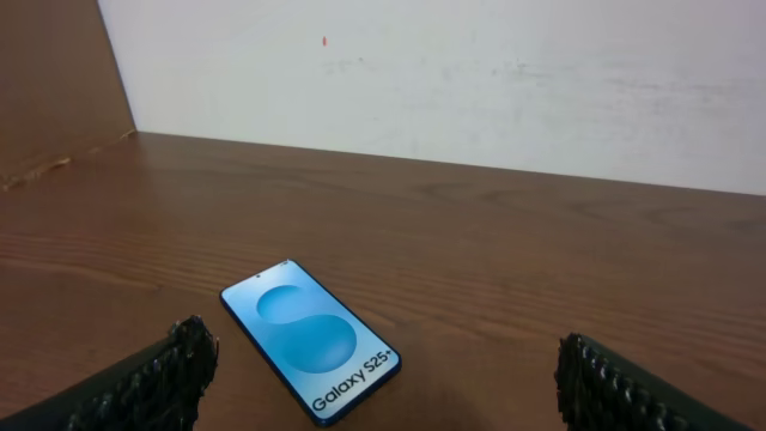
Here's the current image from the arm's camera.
How far does the phone @ (330, 359) lie from the point of view of this shot? Round it. Tell me briefly.
The distance from the camera to the phone @ (330, 359) is 28 cm.
I need the width of the phone @ (330, 359). Round it. Tell me briefly.
The span of the phone @ (330, 359) from edge to edge is 7 cm.
